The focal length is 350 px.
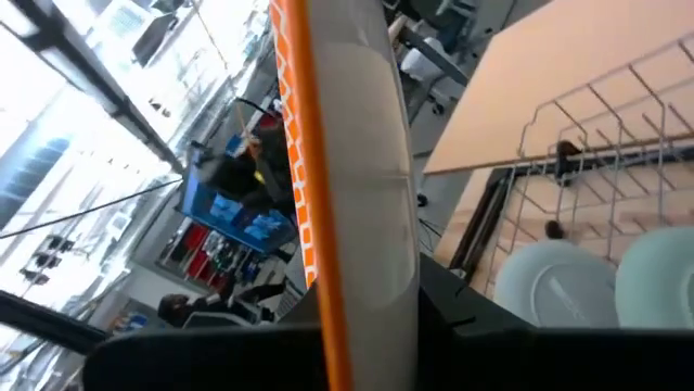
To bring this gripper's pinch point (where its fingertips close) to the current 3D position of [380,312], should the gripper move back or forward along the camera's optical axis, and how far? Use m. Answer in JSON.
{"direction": "back", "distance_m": 0.049}

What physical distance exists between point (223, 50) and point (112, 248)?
2484 mm

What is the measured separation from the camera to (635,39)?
2.698 feet

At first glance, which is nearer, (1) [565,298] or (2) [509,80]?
(1) [565,298]

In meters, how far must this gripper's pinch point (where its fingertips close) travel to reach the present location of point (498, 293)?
0.425

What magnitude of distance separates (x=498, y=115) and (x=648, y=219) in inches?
27.63

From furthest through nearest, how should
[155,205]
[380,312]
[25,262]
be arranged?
[155,205], [25,262], [380,312]

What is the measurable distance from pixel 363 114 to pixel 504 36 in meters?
1.746

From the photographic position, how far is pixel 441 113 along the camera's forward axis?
3.646 m

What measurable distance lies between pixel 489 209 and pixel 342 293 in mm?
938

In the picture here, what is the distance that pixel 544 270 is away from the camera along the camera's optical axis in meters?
0.460

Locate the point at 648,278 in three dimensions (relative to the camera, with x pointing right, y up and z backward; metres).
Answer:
(0.283, -0.078, -0.332)

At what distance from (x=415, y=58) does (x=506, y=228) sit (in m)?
2.799

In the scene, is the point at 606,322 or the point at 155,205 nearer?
the point at 606,322

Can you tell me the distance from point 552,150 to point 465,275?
374 millimetres

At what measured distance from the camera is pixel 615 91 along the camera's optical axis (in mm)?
788

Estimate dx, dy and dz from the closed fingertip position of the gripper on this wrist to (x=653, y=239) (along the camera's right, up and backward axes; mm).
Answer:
(295, -24, -243)

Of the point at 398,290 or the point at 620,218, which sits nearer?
the point at 398,290

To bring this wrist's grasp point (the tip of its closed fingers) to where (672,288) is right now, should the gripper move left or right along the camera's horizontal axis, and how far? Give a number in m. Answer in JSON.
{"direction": "right", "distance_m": 0.283}

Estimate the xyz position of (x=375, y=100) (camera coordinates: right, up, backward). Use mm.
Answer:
(4, 19, -67)

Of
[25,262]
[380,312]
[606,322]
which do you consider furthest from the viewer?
[25,262]

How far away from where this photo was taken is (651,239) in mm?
354

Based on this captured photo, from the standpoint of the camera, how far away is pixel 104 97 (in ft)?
5.097

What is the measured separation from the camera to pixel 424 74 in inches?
132.14

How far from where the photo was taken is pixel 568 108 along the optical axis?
89.6cm

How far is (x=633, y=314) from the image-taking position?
32.9 centimetres

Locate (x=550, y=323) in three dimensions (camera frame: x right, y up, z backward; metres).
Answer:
(0.247, -0.157, -0.434)
